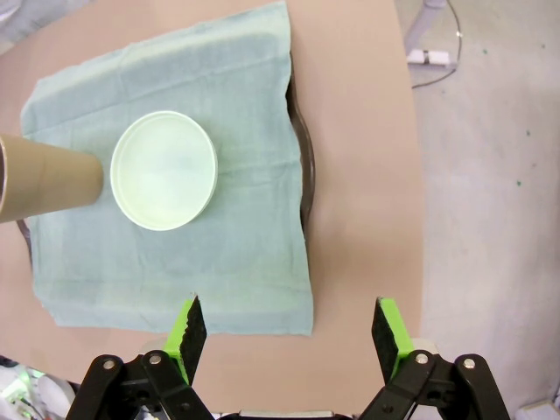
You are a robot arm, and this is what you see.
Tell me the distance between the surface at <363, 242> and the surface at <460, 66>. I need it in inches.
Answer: approximately 48.7in
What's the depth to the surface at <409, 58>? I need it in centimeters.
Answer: approximately 108.6cm
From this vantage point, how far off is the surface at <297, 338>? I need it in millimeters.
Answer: approximately 344mm
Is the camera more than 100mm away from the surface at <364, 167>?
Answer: yes
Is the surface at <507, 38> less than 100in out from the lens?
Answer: yes
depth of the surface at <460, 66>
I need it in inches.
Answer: approximately 43.5in
